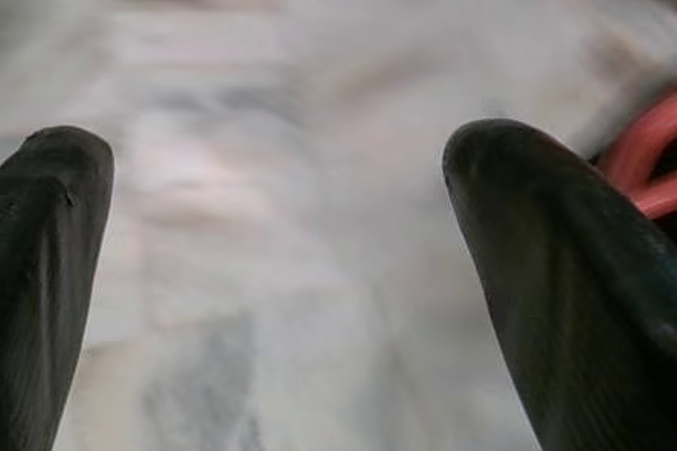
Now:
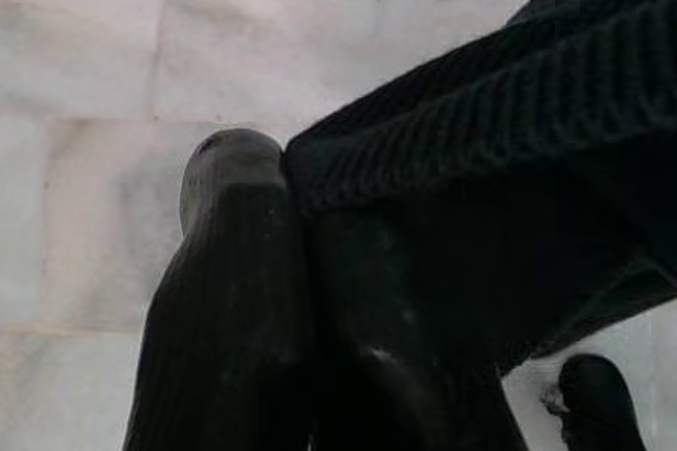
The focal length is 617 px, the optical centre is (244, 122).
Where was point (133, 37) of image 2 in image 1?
[121, 260]
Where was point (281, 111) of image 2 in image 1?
[265, 291]
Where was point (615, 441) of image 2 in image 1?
out of view
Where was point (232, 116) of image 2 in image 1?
[225, 308]
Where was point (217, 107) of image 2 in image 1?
[209, 302]
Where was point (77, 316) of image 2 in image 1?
out of view
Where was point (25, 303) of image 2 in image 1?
out of view
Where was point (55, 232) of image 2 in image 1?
out of view
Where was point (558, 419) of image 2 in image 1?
out of view
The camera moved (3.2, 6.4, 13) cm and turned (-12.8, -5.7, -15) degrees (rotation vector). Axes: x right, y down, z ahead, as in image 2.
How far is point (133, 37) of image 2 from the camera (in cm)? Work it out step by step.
Same point in image 1: (121, 260)
Lens distortion: small
Corrected for the turn = (121, 260) rotated by (12.8, 5.7, 15) degrees = (172, 93)
Shift in y = 93 - 37 = 56 px
Pixels from centre = 93 - 122 = -29 px
Depth = (focal length * move down - pixels from centre * move ahead) / shift = (617 * 6.4 - (-29) * 13) / 56 = (3948.8 - (-377)) / 56 = 4325.8 / 56 = 77.2 cm
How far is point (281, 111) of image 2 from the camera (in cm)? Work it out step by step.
Same point in image 1: (265, 291)
Lens distortion: small
Corrected for the turn = (265, 291) rotated by (12.8, 5.7, 15) degrees = (299, 159)
Shift in y = 159 - 111 = 48 px
Pixels from centre = 159 - 122 = 37 px
Depth = (focal length * move down - pixels from centre * move ahead) / shift = (617 * 6.4 - 37 * 13) / 48 = (3948.8 - 481) / 48 = 3467.8 / 48 = 72.2 cm
